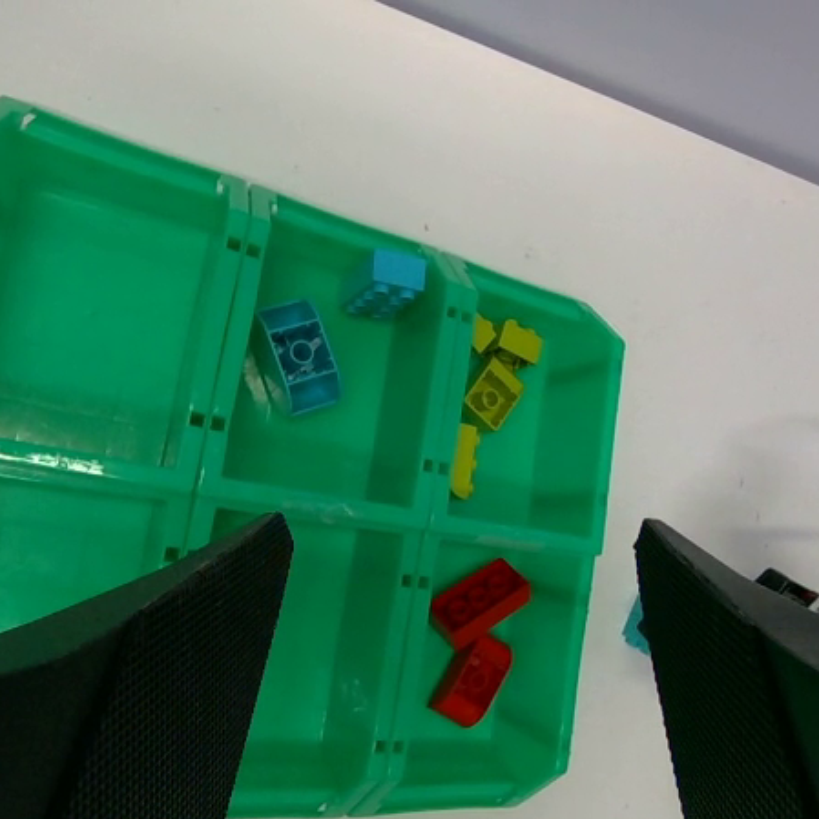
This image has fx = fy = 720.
(1) Lateral alignment with the green tray at (x=95, y=429): which direction should the gripper move?
Solution: left
(2) How should the gripper move sideways to get away from the blue lego at (x=387, y=281): to the left or to the right?
Solution: right
(3) To put the blue lego at (x=387, y=281) at the green tray at (x=95, y=429), which way in the frame must it move? Answer with up or down.
Solution: down
